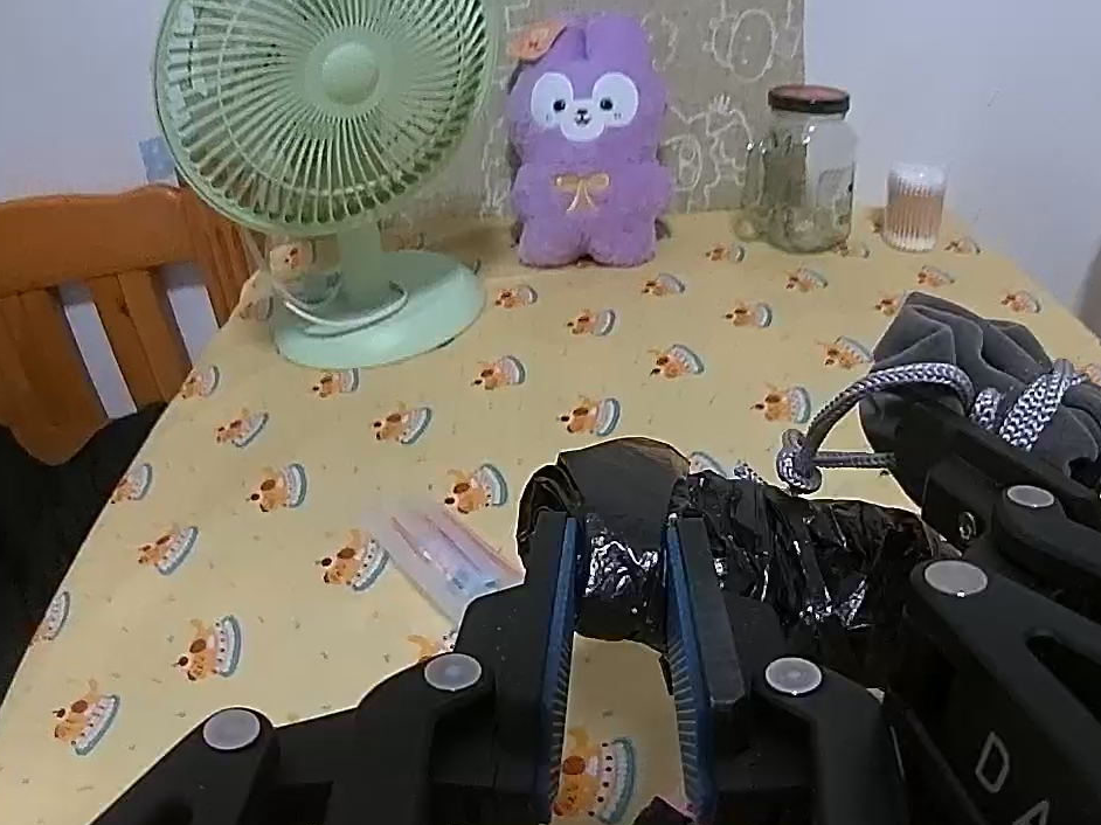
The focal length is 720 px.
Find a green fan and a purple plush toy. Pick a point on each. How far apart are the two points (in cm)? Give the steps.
Green fan: pixel (322, 46), depth ≈ 35.0 cm
Purple plush toy: pixel (588, 98), depth ≈ 57.8 cm
Difference across the image ≈ 14.6 cm
Depth difference = 57.8 - 35.0 = 22.8 cm
Total distance = sqrt(difference across the image^2 + depth difference^2) = sqrt(14.6^2 + 22.8^2) = 27.1 cm
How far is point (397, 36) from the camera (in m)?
0.376
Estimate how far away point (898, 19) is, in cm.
63.6
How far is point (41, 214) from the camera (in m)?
0.596
